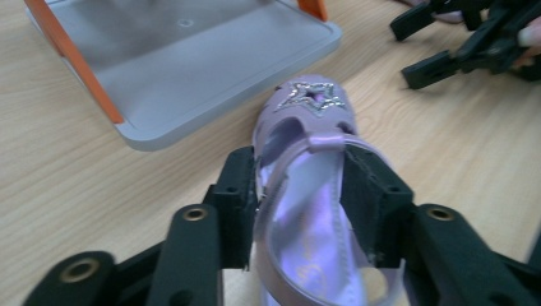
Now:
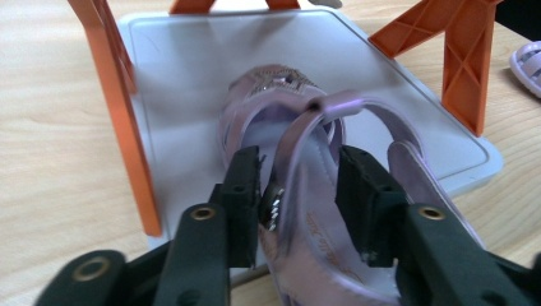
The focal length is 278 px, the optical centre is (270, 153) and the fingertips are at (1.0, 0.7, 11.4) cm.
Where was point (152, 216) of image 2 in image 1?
[112, 109]
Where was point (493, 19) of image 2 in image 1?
out of view
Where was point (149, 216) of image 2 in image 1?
[110, 108]
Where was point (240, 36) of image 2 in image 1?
out of view
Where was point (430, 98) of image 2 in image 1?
[291, 6]
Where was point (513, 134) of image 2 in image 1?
[353, 17]
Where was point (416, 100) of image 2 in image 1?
[281, 10]
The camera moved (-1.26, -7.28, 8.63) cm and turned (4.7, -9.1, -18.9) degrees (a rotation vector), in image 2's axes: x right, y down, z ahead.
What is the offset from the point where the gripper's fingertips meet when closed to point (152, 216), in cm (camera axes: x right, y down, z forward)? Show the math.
Same point in image 1: (112, 109)
Lens distortion: small
With the camera's turn undone = (112, 109) rotated by (-4.7, 9.1, 18.9) degrees = (184, 96)
Parallax in y = 96 - 216 = -120 px
Pixels from centre = 96 - 153 = -57 px
Depth = (focal length * move down - pixels from centre * move ahead) / parallax = (278 * (-7.28) - (-57) * 8.63) / (-120) = (-2023.84 - (-491.91)) / (-120) = -1531.93 / (-120) = 12.8 cm
Right of the camera = (x - centre x) * depth / focal length = (152 - 270) * 12.8 / 278 = -5.4 cm
Down from the camera = (y - centre y) * depth / focal length = (216 - 153) * 12.8 / 278 = 2.9 cm
From the fingertips = (right, down, depth) - fingertips = (-5.4, 2.9, 12.8) - (1.0, 0.7, 11.4) = (-6.4, 2.2, 1.4) cm
Between the fingers? no
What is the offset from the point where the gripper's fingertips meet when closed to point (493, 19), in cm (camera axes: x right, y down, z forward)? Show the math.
Same point in image 1: out of view, so can't triangulate
Estimated depth: about 18.7 cm
Right of the camera = (x - centre x) * depth / focal length = (493 - 270) * 18.7 / 278 = 15.0 cm
Down from the camera = (y - centre y) * depth / focal length = (19 - 153) * 18.7 / 278 = -9.0 cm
From the fingertips = (right, down, depth) - fingertips = (15.0, -9.0, 18.7) - (1.0, 0.7, 11.4) = (14.0, -9.7, 7.3) cm
Between the fingers? no
